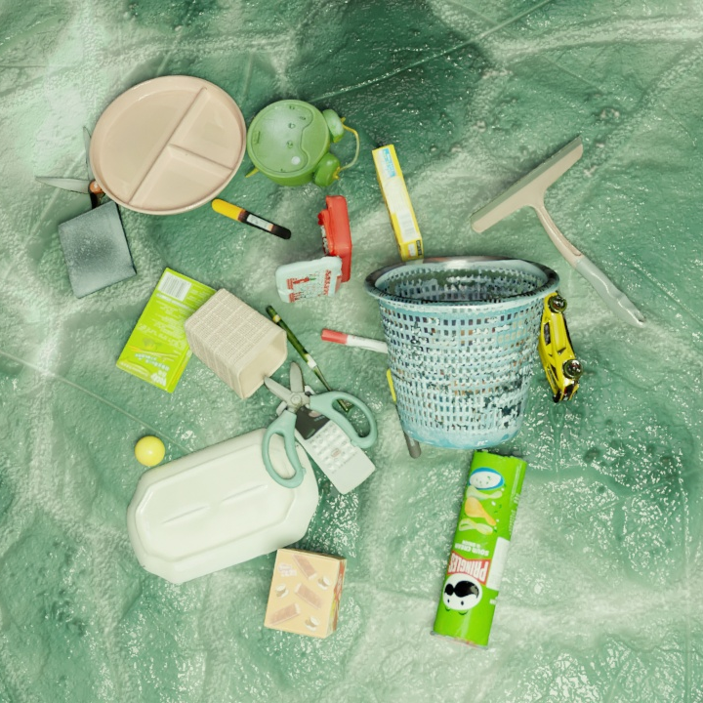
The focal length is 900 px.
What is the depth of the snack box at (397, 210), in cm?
119.9
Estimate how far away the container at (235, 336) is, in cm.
119.0
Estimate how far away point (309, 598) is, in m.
1.072
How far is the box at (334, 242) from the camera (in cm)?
114.0
